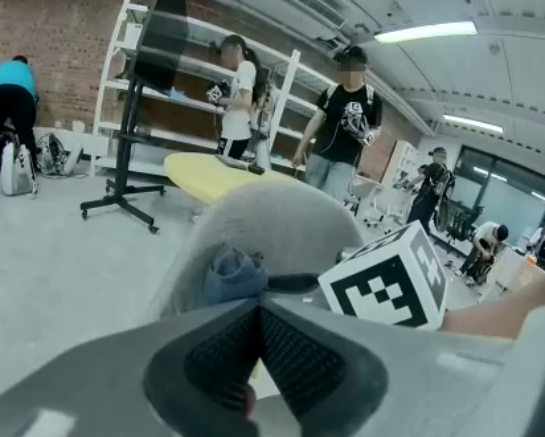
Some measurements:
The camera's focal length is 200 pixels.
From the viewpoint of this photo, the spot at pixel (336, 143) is 1.45 meters away.
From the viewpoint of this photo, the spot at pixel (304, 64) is 2.45 meters away.
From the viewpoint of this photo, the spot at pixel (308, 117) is 2.84 meters away.
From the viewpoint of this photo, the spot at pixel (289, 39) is 2.19 meters away.
